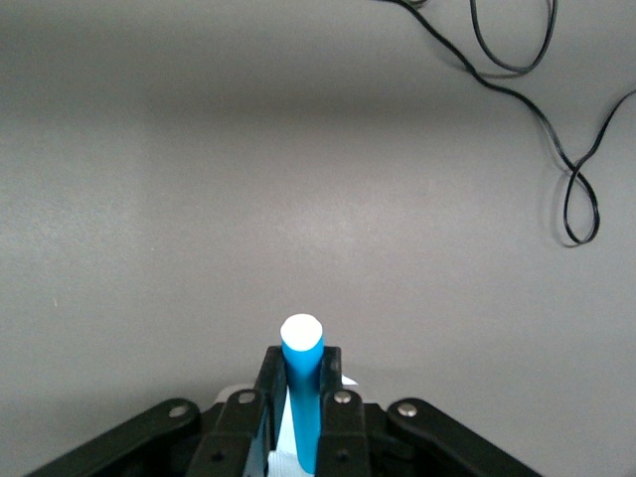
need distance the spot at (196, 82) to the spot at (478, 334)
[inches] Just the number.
13.1
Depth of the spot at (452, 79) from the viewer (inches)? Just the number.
14.6
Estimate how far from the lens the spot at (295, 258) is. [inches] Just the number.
12.9
